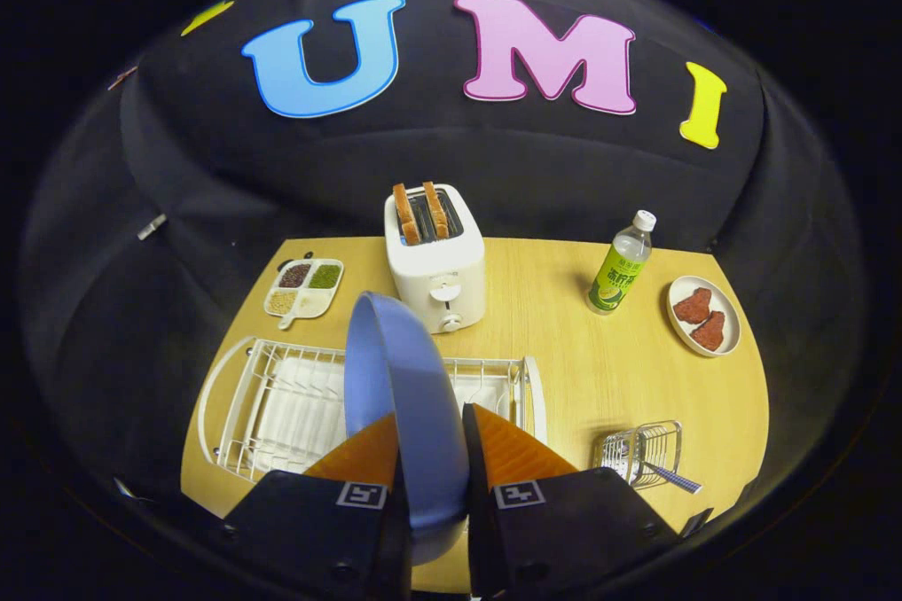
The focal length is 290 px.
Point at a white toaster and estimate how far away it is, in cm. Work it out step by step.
Position in the image: (437, 272)
Edges: (389, 264), (483, 253)
Span in the image = sqrt((483 - 389)**2 + (264 - 253)**2) = 95 px
Physical span ~ 11.5 cm
Depth = focal length * physical span / span in the image = 290 * 11.5 / 95 = 35.1 cm
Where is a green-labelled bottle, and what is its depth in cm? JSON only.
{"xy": [622, 265], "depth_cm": 36.2}
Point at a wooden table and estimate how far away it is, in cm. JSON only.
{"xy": [579, 362], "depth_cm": 38.6}
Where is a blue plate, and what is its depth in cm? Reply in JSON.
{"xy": [402, 379], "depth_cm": 9.8}
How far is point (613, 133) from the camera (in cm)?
42.2
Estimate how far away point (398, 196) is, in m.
0.361
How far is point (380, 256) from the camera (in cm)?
57.6
